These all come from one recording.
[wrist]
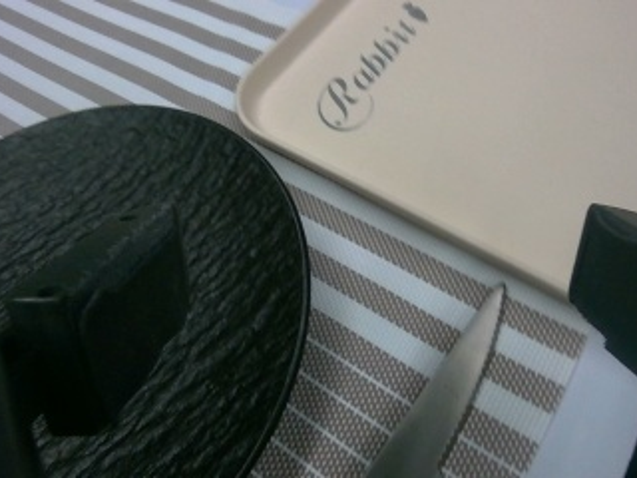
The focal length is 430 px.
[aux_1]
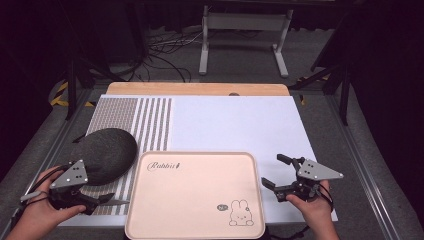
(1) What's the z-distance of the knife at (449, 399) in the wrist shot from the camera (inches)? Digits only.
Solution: 6.2
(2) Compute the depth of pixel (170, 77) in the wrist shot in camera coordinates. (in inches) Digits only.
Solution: 10.5
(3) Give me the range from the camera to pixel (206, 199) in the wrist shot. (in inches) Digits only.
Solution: 8.0
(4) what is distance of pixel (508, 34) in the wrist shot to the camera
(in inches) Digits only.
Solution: 9.3
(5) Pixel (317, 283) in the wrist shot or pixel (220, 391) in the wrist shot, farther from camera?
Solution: pixel (317, 283) in the wrist shot
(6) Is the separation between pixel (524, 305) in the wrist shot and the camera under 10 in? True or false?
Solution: True.
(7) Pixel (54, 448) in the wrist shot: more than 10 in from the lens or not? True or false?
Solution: False.
